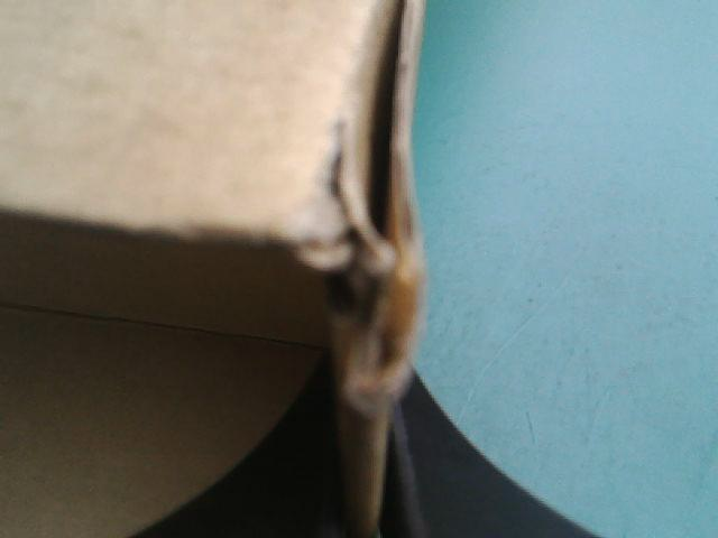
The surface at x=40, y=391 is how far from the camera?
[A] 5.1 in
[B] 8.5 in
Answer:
B
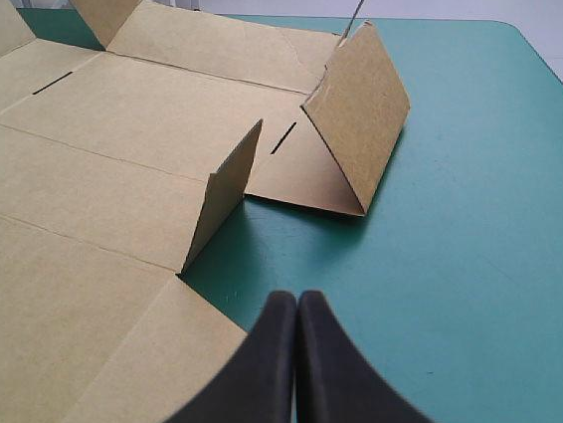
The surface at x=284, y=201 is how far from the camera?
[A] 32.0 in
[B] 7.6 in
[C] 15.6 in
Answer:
C
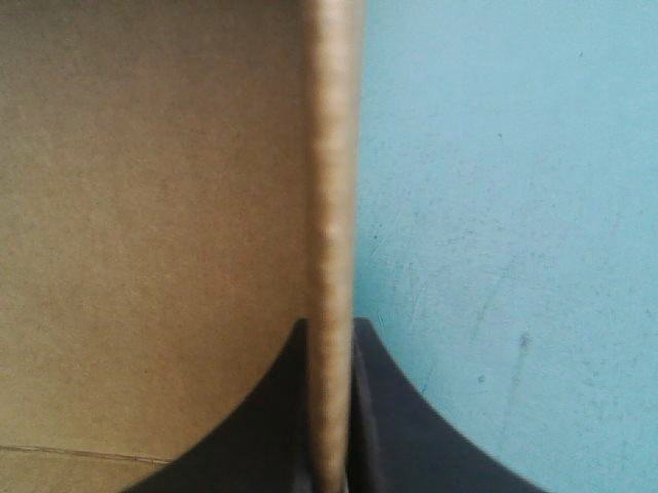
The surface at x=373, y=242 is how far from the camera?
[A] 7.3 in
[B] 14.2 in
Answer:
B
